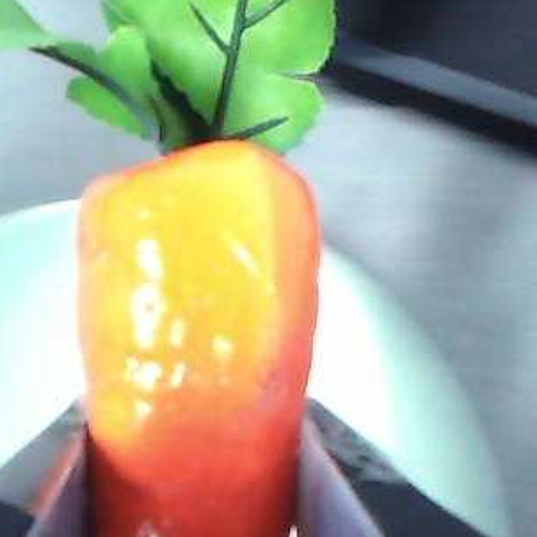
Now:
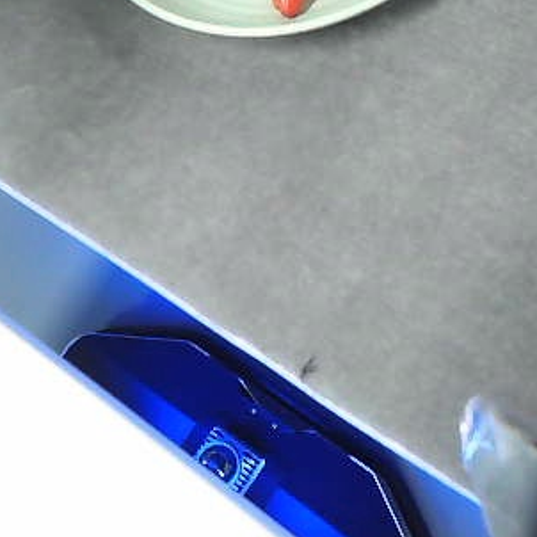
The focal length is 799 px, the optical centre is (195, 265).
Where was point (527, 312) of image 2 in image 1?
out of view
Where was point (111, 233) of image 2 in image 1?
out of view
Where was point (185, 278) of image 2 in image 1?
out of view
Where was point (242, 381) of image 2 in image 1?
out of view
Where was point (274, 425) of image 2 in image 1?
out of view
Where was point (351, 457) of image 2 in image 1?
out of view
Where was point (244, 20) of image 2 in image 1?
out of view
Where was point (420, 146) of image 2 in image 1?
out of view
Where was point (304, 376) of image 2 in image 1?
out of view
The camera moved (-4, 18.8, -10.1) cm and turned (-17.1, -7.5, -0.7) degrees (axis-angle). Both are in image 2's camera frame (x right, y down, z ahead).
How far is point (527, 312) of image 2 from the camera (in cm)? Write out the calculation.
In image 1: out of view, so can't triangulate
Estimated depth ≈ 29.5 cm
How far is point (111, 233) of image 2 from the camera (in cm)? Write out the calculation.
In image 1: out of view, so can't triangulate
Estimated depth ≈ 35.0 cm
